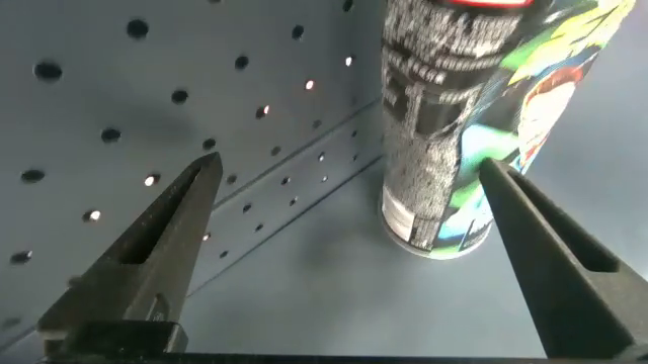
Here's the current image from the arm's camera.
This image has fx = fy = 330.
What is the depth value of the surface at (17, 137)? 8.8 cm
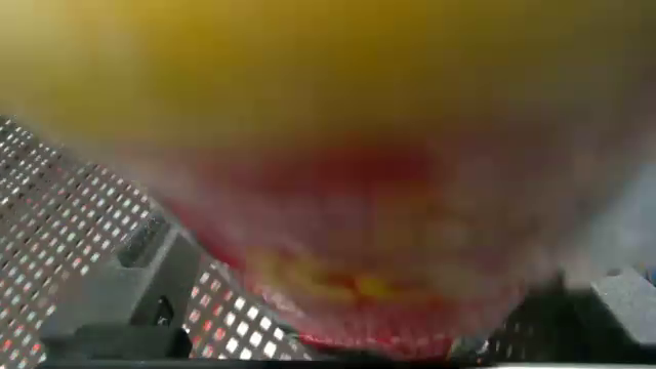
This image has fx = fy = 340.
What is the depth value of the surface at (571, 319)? 8.0 cm
